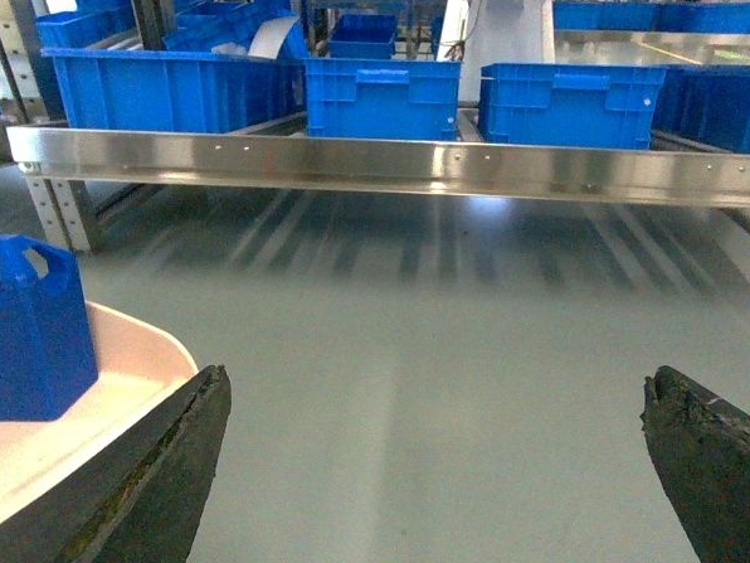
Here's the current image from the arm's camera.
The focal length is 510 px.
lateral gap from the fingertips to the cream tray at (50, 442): 0.16m to the left
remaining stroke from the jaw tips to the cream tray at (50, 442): 0.08m
